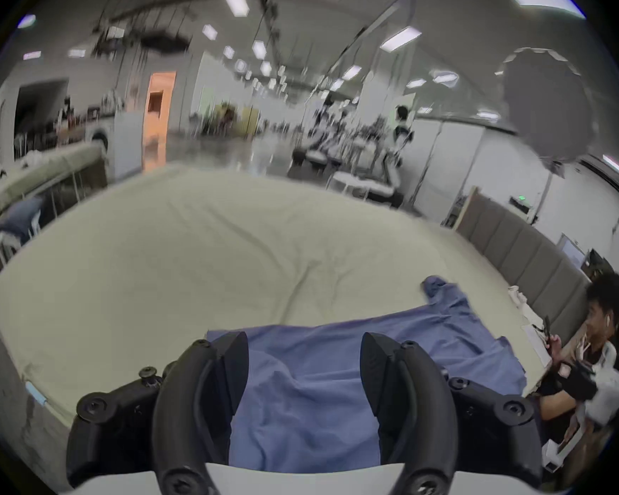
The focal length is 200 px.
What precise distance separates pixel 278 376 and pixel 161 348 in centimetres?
16.0

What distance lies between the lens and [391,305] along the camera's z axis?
1.341ft

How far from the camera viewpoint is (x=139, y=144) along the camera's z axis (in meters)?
1.720

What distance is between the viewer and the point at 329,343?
281 millimetres

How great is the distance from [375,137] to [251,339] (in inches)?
101.50

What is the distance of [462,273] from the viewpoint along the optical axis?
68.9cm

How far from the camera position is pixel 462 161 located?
87.92 inches

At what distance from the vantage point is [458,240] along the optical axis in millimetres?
1113

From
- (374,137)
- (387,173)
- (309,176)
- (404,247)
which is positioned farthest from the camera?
(309,176)

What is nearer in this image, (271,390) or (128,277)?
(271,390)

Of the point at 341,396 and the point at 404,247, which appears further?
the point at 404,247

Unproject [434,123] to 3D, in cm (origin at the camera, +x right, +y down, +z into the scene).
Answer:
(234.7, -230.4, 280.6)

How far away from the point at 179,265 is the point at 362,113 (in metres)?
6.487

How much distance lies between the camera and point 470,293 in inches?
22.20

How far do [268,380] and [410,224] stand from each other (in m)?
1.060

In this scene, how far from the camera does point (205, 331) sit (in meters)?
0.244

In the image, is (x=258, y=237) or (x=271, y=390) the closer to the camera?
(x=271, y=390)

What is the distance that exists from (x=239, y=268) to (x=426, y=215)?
11.159 ft

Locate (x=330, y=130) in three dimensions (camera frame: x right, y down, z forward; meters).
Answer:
(0.407, -2.214, 3.395)

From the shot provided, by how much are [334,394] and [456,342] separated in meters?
0.310

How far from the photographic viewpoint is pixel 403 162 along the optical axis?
3.769 metres

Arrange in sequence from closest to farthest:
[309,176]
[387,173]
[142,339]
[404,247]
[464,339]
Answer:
[142,339] < [464,339] < [404,247] < [387,173] < [309,176]

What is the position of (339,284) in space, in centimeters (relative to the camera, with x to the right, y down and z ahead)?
(6.5, 7.8, 42.0)
